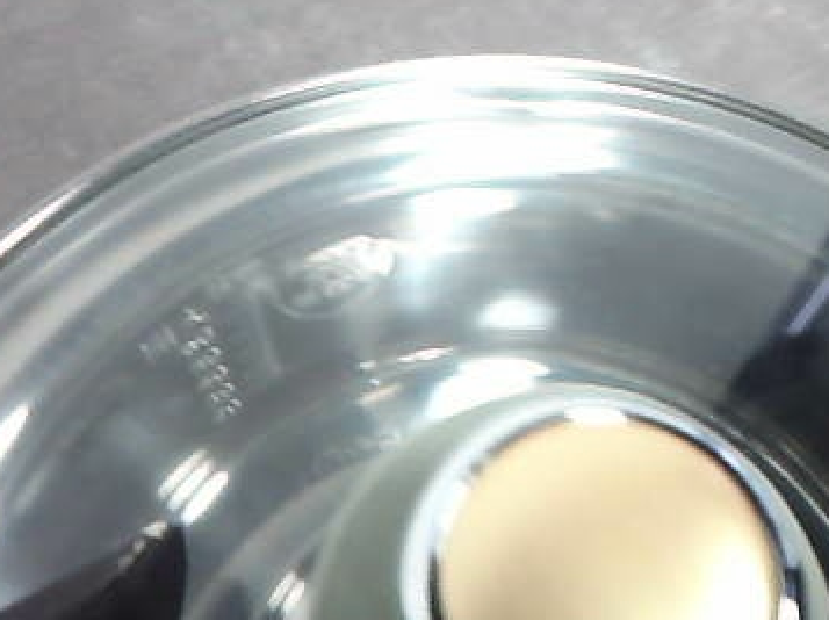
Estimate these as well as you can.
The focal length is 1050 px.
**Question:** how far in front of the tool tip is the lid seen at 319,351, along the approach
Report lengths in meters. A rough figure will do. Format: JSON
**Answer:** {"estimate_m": 0.09}

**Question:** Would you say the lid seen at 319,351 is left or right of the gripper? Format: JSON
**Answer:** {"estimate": "left"}

